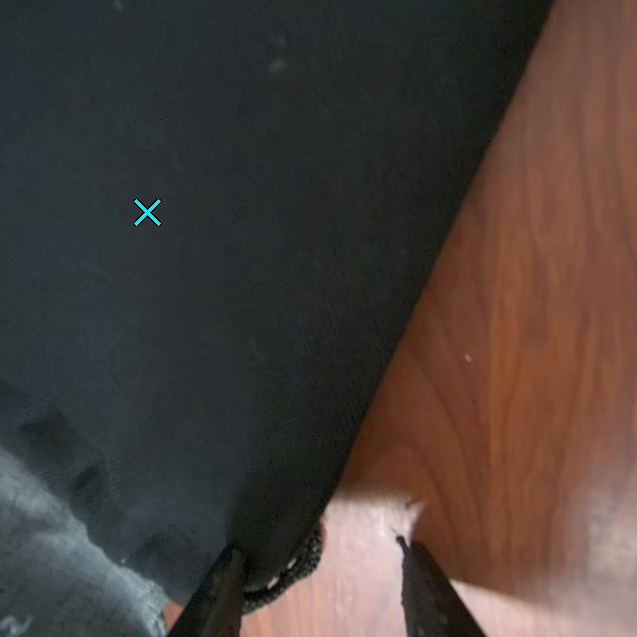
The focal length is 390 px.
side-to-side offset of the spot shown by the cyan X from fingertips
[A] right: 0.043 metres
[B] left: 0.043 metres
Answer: [B]
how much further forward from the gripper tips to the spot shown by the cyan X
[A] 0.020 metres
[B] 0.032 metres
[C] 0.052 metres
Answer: [B]
